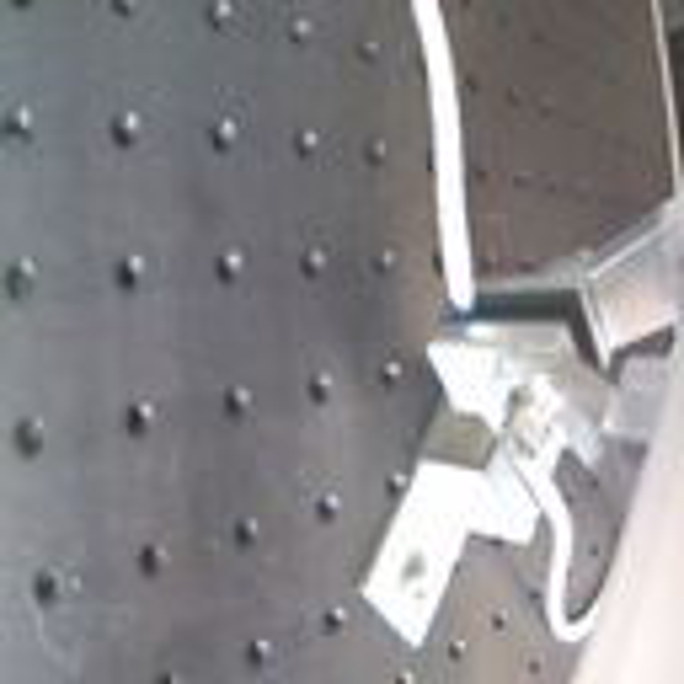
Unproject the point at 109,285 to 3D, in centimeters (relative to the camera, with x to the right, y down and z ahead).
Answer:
(-5.0, -1.0, 11.7)

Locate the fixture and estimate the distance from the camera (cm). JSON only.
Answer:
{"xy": [456, 521], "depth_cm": 17.7}

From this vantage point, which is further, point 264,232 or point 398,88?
point 398,88

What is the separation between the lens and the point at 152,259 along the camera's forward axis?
12.3 centimetres

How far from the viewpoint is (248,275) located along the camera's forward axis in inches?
5.44

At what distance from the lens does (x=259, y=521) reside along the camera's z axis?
139 mm

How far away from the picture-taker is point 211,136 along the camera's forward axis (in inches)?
5.24

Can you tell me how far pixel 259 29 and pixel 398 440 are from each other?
96mm

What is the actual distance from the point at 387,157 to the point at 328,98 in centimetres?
2.4

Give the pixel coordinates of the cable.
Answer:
(451, 162)

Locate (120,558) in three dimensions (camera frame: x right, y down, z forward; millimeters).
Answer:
(-49, 35, 117)

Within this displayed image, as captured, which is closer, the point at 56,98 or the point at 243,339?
the point at 56,98

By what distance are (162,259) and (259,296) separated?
0.026m

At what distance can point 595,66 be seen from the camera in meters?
0.253

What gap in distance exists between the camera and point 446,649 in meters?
0.179

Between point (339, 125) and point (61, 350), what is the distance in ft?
0.288

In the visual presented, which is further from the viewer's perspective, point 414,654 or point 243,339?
point 414,654

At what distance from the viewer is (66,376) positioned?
11.2 cm

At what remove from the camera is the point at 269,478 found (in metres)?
0.141
